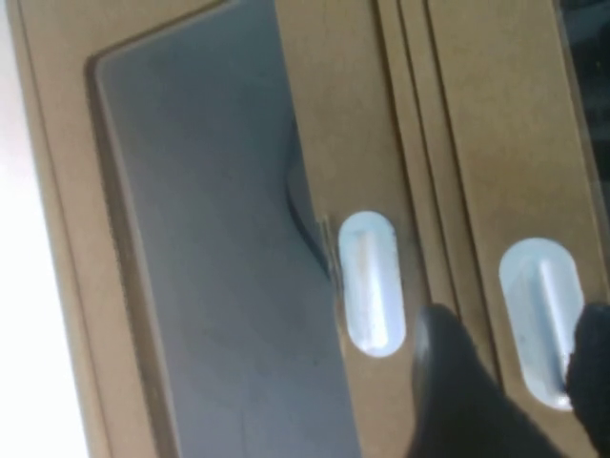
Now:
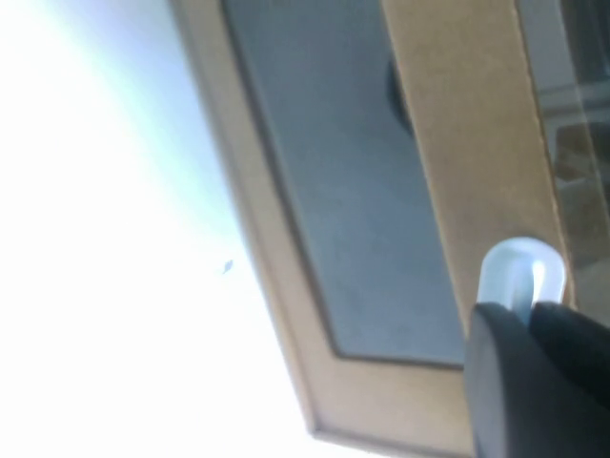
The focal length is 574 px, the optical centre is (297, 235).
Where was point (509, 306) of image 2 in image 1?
moved
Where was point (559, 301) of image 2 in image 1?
moved
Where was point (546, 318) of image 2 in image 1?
on the gripper
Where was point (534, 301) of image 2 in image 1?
moved
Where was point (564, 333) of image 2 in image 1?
on the gripper
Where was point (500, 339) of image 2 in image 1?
on the gripper
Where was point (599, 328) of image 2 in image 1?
on the gripper
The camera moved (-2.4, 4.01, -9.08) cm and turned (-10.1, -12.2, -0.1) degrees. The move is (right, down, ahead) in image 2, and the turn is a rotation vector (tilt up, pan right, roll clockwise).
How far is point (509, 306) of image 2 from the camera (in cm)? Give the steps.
Same point in image 1: it moved, so can't triangulate
Depth by eye: about 11.5 cm
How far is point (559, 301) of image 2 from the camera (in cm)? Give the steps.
Same point in image 1: it moved, so can't triangulate
Depth by eye: about 11.5 cm
